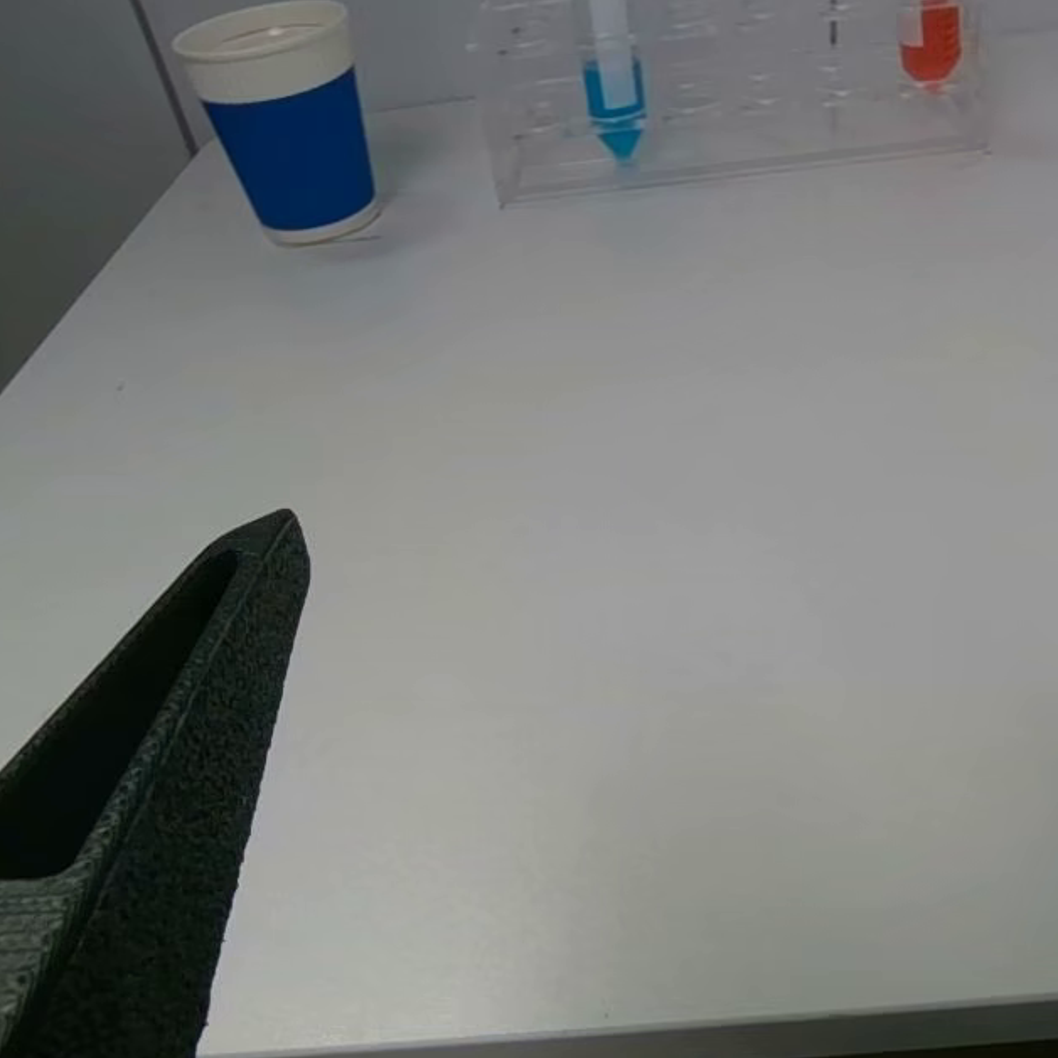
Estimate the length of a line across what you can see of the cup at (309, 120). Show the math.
True span: about 6.6 cm
Endpoints: (218, 135), (362, 112)
Apparent span = sqrt((362 - 218)^2 + (135 - 112)^2) = 146 px
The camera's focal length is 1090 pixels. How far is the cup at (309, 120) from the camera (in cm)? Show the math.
Distance from the camera = focal length * true span / apparent span = 1090 * 6.6 / 146 = 49.3 cm
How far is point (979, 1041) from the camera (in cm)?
21.8
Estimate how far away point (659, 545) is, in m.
0.329
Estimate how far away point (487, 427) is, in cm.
38.9
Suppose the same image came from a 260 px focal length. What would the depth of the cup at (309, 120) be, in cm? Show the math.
Distance from the camera = focal length * true span / apparent span = 260 * 6.6 / 146 = 11.8 cm
